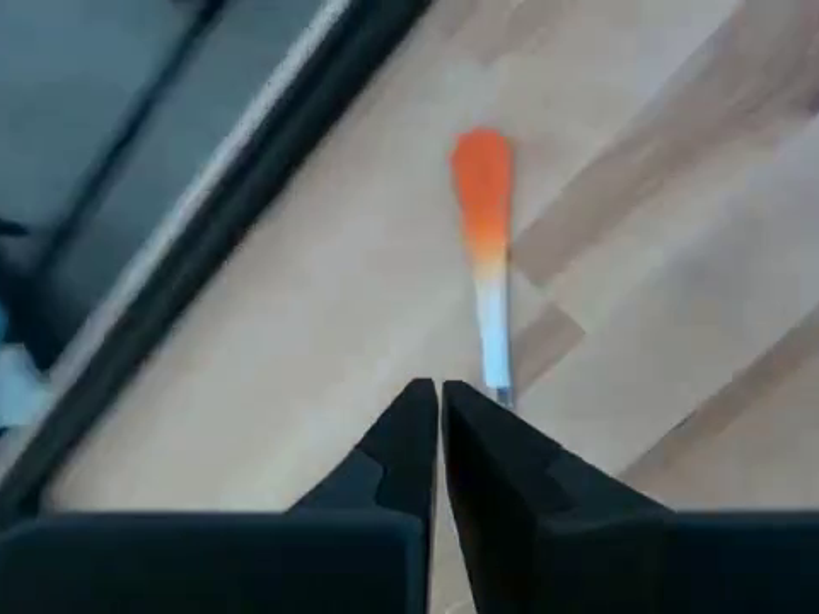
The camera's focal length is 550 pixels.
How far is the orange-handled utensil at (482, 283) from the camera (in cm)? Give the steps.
Real span: about 10.0 cm
Edges: (482, 128), (482, 374)
Span in pixels = 374 - 128 = 246 px
Depth = focal length * real span / span in pixels = 550 * 10.0 / 246 = 22.4 cm
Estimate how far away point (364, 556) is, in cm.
3.4
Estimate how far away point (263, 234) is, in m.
0.268
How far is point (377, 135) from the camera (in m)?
0.244
